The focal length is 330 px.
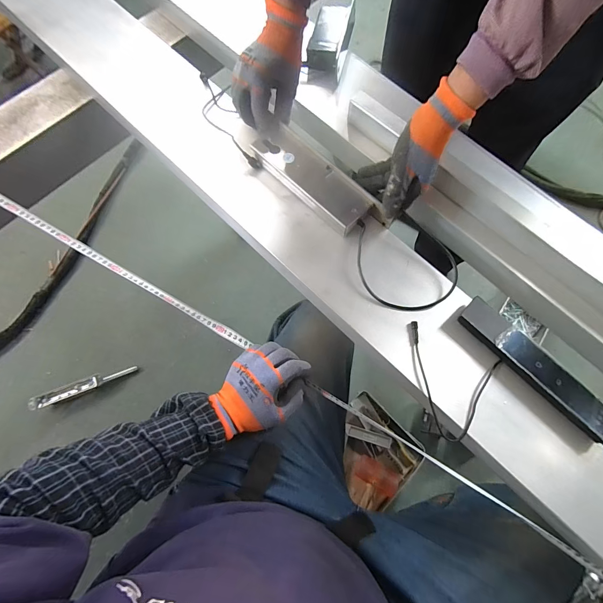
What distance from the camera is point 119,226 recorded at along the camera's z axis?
1.143m

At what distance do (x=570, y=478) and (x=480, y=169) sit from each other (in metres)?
0.460

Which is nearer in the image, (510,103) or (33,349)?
(510,103)

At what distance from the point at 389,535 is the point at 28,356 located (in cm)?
111.2

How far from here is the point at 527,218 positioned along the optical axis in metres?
0.443

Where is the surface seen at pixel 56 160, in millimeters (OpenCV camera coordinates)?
(-457, -262, 662)

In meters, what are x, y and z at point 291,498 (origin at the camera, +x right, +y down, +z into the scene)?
(-0.011, 0.265, 0.423)

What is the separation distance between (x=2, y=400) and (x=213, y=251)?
733 millimetres

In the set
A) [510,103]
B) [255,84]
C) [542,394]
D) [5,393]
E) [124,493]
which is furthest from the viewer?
[5,393]

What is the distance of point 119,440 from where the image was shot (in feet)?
1.238

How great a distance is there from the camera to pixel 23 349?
3.378 feet

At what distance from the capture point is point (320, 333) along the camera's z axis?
0.523 meters

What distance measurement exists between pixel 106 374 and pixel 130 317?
0.197 meters

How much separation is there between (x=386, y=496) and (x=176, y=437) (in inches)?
25.16

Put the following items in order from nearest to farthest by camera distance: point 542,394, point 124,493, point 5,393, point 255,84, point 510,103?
point 124,493 → point 542,394 → point 255,84 → point 510,103 → point 5,393

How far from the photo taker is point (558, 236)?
1.425 feet

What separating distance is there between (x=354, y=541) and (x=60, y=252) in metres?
1.200

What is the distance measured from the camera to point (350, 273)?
0.461 m

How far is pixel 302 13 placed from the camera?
0.456 meters

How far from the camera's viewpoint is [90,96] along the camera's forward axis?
0.627m

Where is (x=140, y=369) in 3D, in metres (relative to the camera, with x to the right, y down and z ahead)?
(-0.484, 0.212, 1.012)

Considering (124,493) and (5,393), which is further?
(5,393)

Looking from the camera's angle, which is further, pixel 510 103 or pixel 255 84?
pixel 510 103
